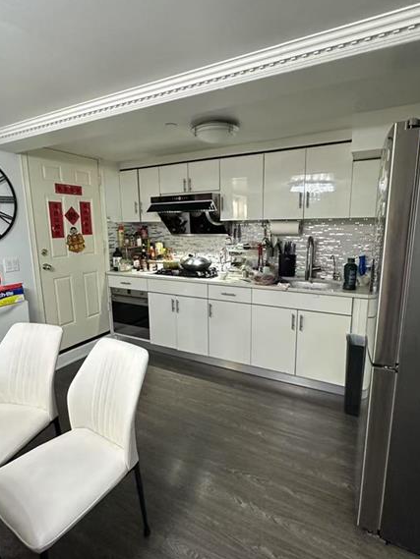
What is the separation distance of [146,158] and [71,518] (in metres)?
3.40

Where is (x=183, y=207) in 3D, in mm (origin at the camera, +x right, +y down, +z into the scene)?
(-275, -748, 3220)

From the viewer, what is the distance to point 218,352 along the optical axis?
3.18 metres

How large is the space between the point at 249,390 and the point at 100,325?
6.80 ft

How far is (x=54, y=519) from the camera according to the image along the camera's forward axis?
1.10 metres

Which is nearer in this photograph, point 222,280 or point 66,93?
point 66,93

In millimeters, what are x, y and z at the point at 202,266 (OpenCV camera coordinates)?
(-84, -140, 3375)

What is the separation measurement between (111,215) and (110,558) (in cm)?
328

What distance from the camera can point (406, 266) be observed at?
4.00 feet

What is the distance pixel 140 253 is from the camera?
408cm

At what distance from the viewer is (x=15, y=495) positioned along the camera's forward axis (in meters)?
1.17

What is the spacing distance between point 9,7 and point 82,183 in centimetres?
246

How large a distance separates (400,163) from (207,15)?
0.94 metres

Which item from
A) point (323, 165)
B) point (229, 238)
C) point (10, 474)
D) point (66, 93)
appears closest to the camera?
point (10, 474)

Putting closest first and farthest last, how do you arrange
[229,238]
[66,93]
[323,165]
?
[66,93] → [323,165] → [229,238]

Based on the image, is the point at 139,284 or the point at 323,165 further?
the point at 139,284

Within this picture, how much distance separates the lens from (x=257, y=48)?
4.64 feet

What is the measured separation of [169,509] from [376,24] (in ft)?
7.94

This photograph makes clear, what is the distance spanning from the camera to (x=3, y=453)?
1426 millimetres

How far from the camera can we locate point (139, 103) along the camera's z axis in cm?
184

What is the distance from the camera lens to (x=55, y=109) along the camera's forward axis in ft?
7.00

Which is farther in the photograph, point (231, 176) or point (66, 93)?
point (231, 176)

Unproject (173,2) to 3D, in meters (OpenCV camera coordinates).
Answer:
(-0.13, -1.02, 1.13)
